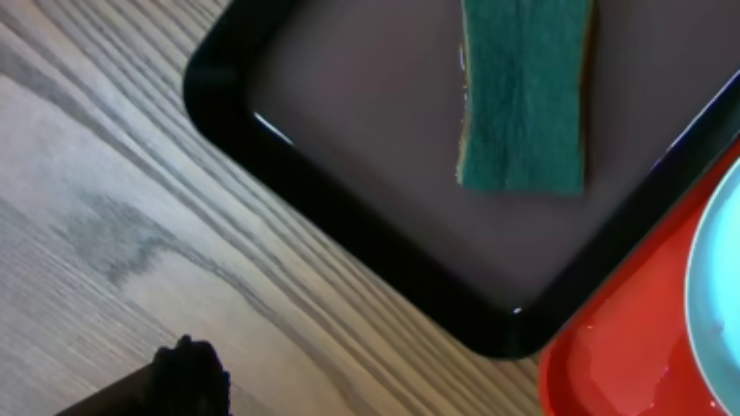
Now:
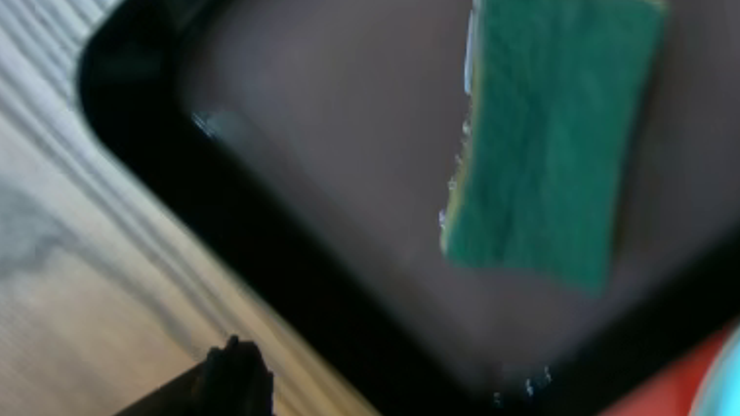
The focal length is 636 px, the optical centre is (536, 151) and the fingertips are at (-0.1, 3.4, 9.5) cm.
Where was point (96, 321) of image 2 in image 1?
[192, 304]
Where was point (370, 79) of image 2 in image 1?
[387, 71]
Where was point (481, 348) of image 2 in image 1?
[500, 271]
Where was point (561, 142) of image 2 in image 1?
[534, 85]
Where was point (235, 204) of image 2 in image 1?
[298, 177]
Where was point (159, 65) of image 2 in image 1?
[234, 76]
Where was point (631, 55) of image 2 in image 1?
[574, 16]
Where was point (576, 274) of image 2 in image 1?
[562, 183]
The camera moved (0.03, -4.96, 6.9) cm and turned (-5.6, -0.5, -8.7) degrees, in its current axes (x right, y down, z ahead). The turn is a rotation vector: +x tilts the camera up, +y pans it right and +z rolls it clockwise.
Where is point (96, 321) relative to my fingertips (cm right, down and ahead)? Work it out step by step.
In image 1: (192, 304)
Lens distortion: small
With the camera's turn undone = (192, 304) rotated by (5.6, 0.5, 8.7) degrees = (190, 187)
Shift in y = 187 - 321 = -134 px
Pixels from centre = 187 - 151 = 36 px
Depth = (focal length * move down - pixels from centre * move ahead) / shift = (636 * (-4.96) - 36 * 6.9) / (-134) = (-3154.56 - 248.4) / (-134) = -3402.96 / (-134) = 25.4 cm
Right of the camera ≈ -17.8 cm
Down from the camera ≈ 6.9 cm
From the fingertips = (right, down, depth) - fingertips = (-17.8, 6.9, 25.4) - (-0.1, 3.4, 9.5) = (-17.7, 3.5, 15.9) cm
Between the fingers? no
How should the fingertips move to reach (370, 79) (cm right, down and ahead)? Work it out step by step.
In image 1: (387, 71)
Lens distortion: small
With the camera's turn undone = (387, 71) rotated by (5.6, 0.5, 8.7) degrees = (409, -14)
Shift in y = -14 - 79 = -93 px
Pixels from centre = -14 - 151 = -165 px
Depth = (focal length * move down - pixels from centre * move ahead) / shift = (636 * (-4.96) - (-165) * 6.9) / (-93) = (-3154.56 - (-1138.5)) / (-93) = -2016.06 / (-93) = 21.7 cm
Right of the camera = (x - centre x) * depth / focal length = (370 - 536) * 21.7 / 636 = -5.7 cm
Down from the camera = (y - centre y) * depth / focal length = (79 - 151) * 21.7 / 636 = -2.5 cm
From the fingertips = (right, down, depth) - fingertips = (-5.7, -2.5, 21.7) - (-0.1, 3.4, 9.5) = (-5.6, -5.9, 12.2) cm
Between the fingers? no
